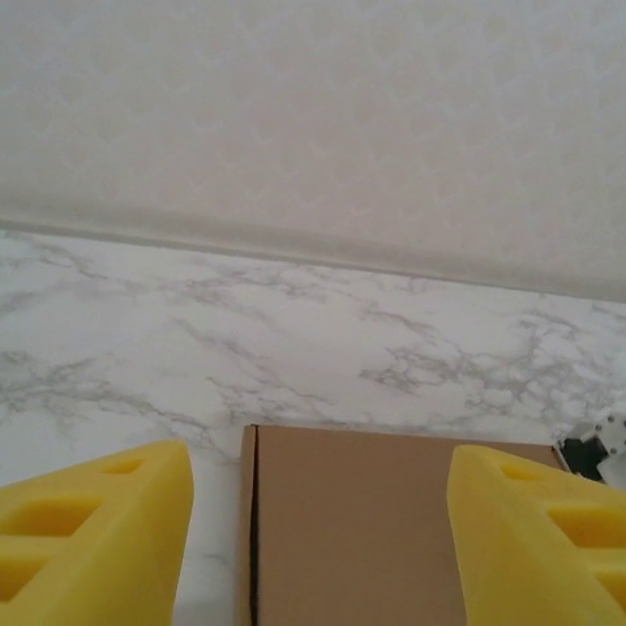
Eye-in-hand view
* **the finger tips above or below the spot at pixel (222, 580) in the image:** above
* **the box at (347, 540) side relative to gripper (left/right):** right
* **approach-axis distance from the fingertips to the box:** 17 cm
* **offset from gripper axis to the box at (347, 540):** right: 2 cm, then down: 25 cm
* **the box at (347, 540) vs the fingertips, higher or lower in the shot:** lower
